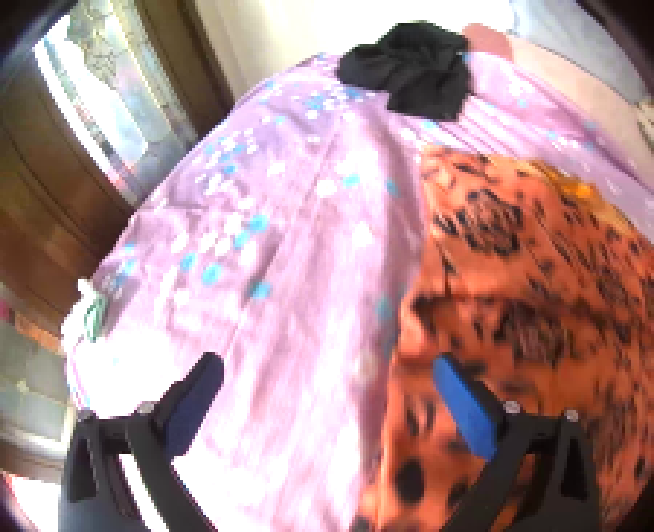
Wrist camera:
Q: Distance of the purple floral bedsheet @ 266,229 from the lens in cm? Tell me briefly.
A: 23.8 cm.
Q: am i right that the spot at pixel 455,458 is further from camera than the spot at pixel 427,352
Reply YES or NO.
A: NO
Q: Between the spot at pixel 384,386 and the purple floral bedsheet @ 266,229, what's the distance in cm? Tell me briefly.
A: roughly 17.8 cm
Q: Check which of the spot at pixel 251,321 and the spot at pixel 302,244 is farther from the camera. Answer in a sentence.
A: It's the spot at pixel 302,244.
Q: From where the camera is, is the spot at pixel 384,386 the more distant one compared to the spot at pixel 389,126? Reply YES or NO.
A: NO
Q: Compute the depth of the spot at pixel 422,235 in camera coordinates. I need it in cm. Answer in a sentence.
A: It's roughly 20.5 cm from the lens.
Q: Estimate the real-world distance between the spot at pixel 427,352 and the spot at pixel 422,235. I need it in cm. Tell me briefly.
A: Straight line: 10.9 cm.
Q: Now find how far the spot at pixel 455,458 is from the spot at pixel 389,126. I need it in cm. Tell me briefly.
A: Approximately 38.8 cm.
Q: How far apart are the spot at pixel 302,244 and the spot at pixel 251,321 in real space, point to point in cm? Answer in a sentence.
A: I get 8.1 cm.
